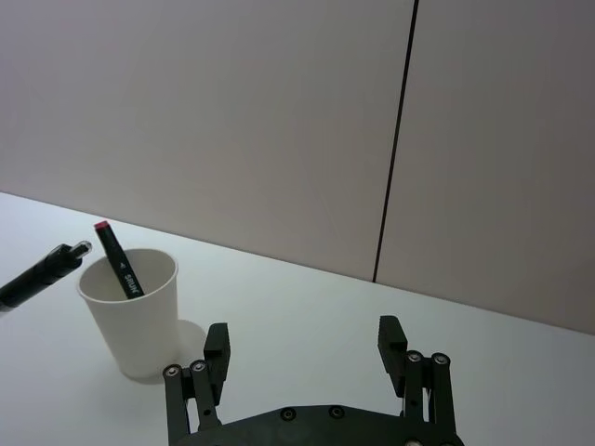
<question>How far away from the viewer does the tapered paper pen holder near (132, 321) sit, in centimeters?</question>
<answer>33 centimeters</answer>
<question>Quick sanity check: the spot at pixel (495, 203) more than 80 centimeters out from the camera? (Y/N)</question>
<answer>N</answer>
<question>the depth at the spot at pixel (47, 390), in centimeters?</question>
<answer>37 centimeters</answer>
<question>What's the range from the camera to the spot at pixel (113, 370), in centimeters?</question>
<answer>39 centimeters</answer>
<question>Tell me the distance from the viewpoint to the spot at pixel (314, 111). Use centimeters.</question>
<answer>44 centimeters</answer>
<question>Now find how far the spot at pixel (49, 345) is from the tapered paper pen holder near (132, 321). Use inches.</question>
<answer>7 inches</answer>
